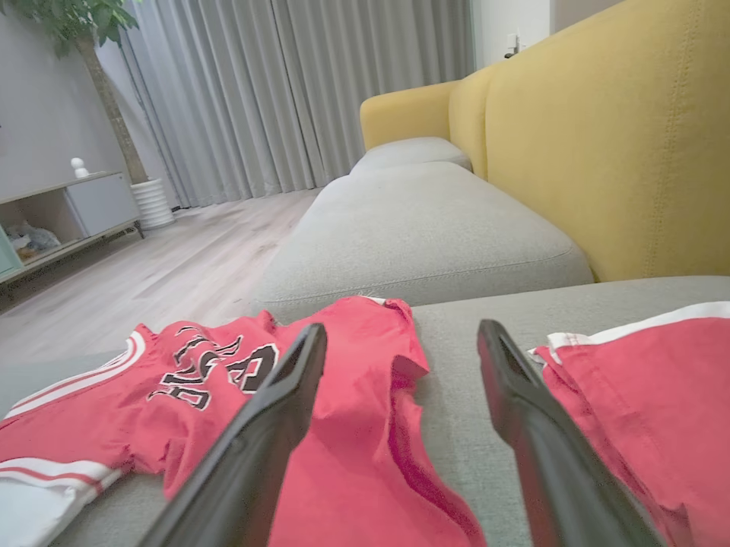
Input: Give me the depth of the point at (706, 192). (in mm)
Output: Looks like 412 millimeters.
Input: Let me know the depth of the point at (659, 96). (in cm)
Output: 41.7 centimeters or so.
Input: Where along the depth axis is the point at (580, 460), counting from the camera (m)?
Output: It's 0.060 meters away.
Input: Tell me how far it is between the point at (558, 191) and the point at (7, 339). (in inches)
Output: Estimated: 81.5 inches.
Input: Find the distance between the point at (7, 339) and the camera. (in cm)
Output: The point at (7, 339) sits about 157.3 centimeters away.
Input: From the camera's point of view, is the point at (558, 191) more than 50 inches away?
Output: nope
